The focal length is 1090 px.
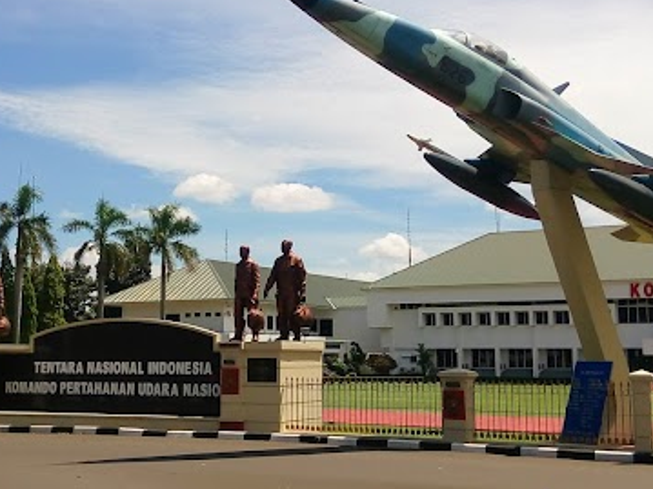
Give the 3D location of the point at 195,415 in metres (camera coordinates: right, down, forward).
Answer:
(-2.61, 3.40, 21.52)

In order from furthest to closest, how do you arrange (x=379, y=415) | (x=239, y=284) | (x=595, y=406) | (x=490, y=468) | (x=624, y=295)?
(x=624, y=295)
(x=379, y=415)
(x=239, y=284)
(x=595, y=406)
(x=490, y=468)

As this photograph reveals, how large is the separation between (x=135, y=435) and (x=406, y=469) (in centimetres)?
799

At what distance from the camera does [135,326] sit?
22.4m

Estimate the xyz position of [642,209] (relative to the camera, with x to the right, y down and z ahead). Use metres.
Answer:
(5.82, -0.64, 20.34)

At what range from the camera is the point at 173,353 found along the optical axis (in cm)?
2186

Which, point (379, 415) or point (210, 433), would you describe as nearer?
point (210, 433)

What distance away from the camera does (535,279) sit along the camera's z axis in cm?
5444

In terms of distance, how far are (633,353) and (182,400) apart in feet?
116

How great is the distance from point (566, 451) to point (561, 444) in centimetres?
91

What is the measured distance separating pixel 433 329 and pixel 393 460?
42.7m

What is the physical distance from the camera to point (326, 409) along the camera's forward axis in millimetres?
28161

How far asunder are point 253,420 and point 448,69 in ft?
24.7

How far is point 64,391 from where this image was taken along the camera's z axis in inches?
897

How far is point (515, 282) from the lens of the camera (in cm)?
5495

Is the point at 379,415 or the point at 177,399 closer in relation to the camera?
the point at 177,399

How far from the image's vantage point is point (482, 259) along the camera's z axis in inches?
2315

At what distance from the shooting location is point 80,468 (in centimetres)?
1400

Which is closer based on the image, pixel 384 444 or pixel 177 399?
pixel 384 444

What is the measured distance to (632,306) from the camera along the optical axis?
173ft

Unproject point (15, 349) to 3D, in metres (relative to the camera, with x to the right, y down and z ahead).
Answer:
(-6.75, 2.29, 23.26)

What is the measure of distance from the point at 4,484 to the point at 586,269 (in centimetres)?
1159

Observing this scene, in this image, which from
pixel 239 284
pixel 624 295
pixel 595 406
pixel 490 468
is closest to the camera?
pixel 490 468
